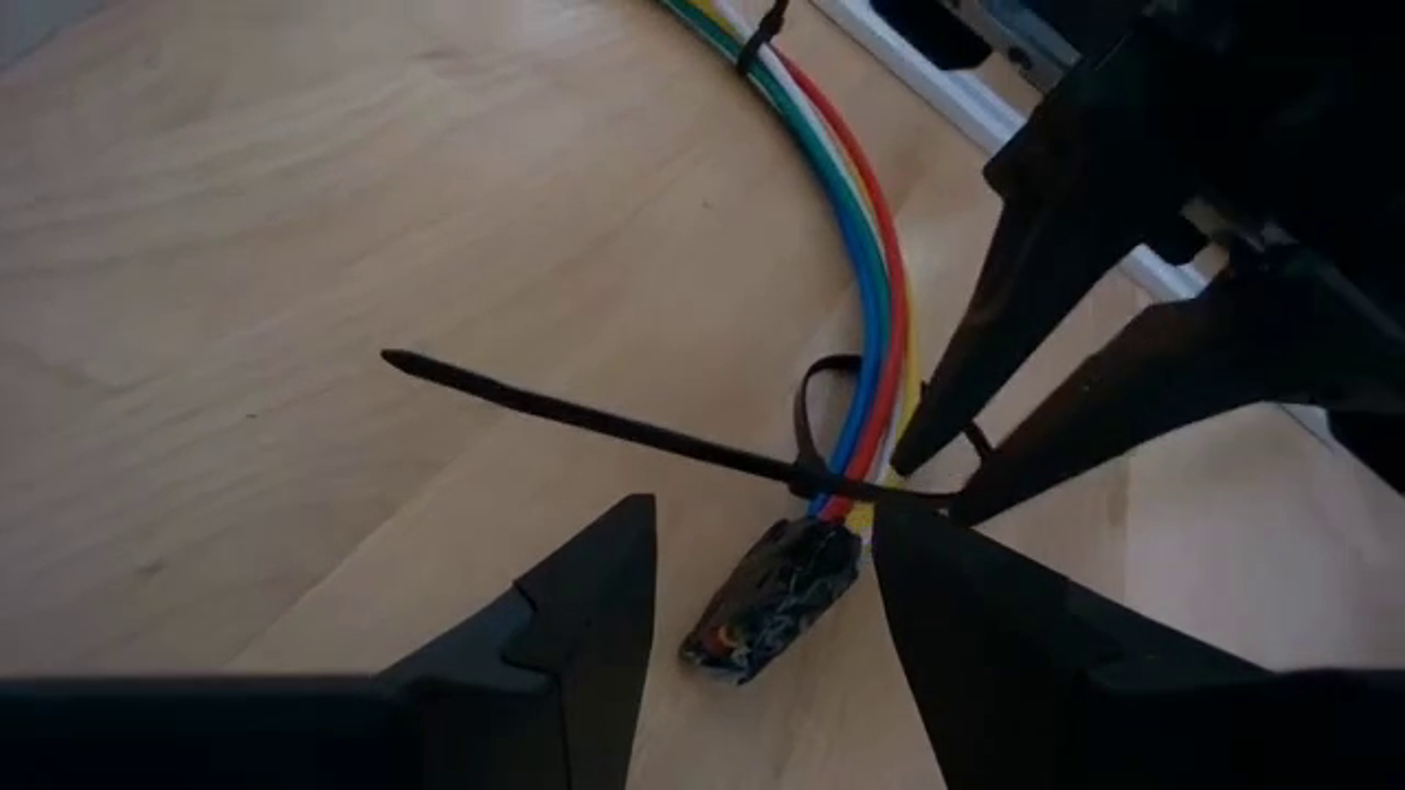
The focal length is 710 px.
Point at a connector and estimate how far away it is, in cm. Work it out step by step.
Pixel: (773, 604)
Opposite edges: (699, 667), (843, 523)
Apparent size = √((843 − 699)² + (667 − 523)²) = 204 px
True size ≈ 4.2 cm
Depth = focal length × true size / apparent size = 710 × 4.2 / 204 = 14.6 cm
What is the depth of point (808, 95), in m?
0.273
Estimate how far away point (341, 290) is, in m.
0.140
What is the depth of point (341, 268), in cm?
14.2
